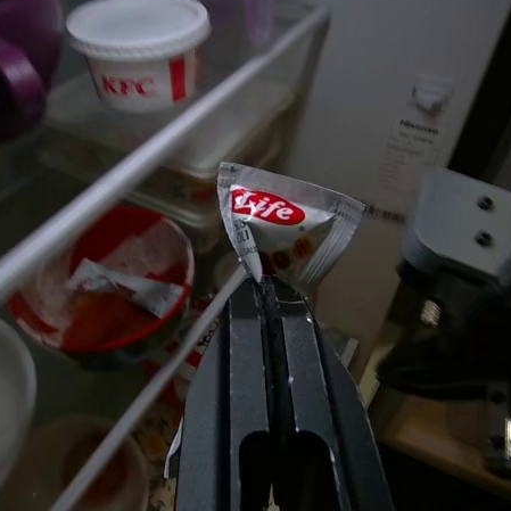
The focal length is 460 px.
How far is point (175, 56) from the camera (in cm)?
19.9
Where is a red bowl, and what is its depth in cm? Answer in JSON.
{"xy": [104, 295], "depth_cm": 28.2}
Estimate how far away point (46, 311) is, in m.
0.265
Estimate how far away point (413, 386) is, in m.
0.185
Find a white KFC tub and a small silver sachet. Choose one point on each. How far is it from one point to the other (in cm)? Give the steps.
White KFC tub: pixel (139, 46), depth: about 18.9 cm
Small silver sachet: pixel (285, 229), depth: about 11.8 cm
Difference across the image: about 9.3 cm
Depth difference = 18.9 - 11.8 = 7.1 cm
Total distance = sqrt(difference across the image^2 + depth difference^2) = sqrt(9.3^2 + 7.1^2) = 11.7 cm
